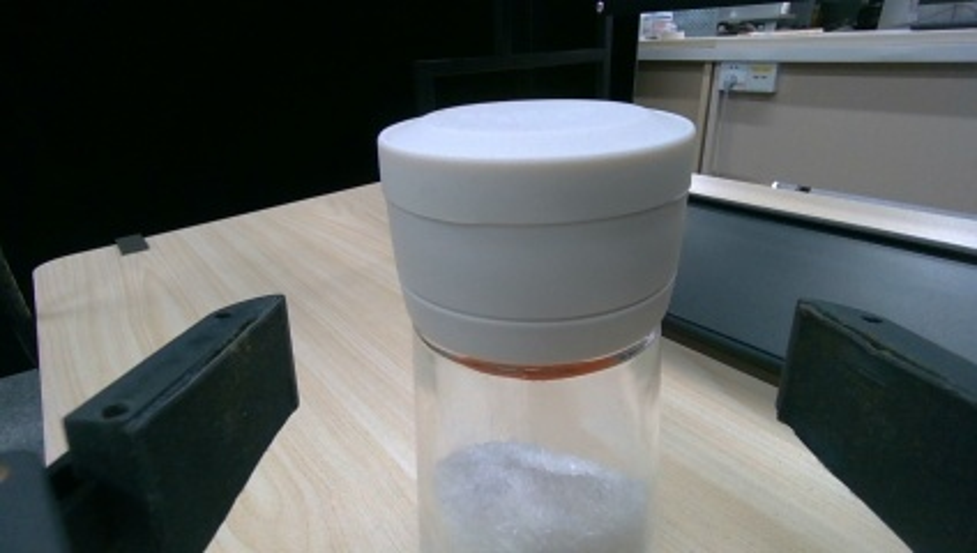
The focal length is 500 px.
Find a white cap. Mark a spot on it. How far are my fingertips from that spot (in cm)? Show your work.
Where the fingertips would meet: pixel (527, 305), depth ≈ 11.2 cm
White cap: pixel (538, 185), depth ≈ 6.8 cm
Ahead = object depth − fingertip depth = 6.8 − 11.2 = -4.4 cm
Right of the fingertips ≈ -0.2 cm
Down from the fingertips ≈ -1.9 cm
Total distance = √(ahead² + right² + down²) = √((-4.4)² + (-0.2)² + (-1.9)²) = 4.8 cm
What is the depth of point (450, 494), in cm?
10.1
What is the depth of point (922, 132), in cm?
124.5
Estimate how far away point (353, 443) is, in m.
0.220
